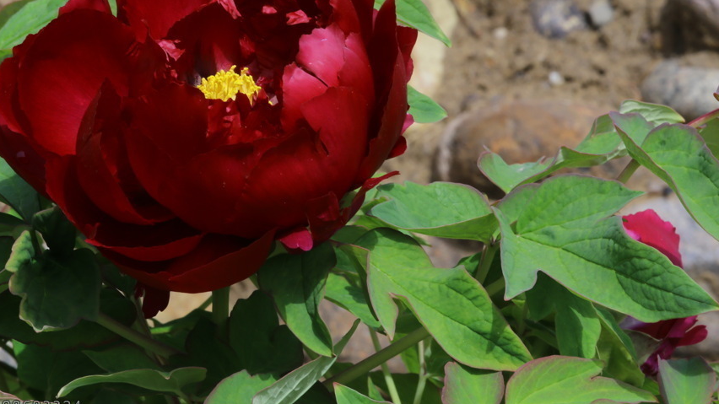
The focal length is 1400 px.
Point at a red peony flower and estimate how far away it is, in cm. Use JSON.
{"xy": [208, 105], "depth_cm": 46.1}
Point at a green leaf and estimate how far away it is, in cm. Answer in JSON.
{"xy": [591, 250], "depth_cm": 47.2}
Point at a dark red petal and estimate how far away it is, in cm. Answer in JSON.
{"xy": [202, 265], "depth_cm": 44.0}
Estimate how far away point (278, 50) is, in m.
0.515
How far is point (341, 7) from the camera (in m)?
0.467
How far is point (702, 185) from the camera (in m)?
0.472
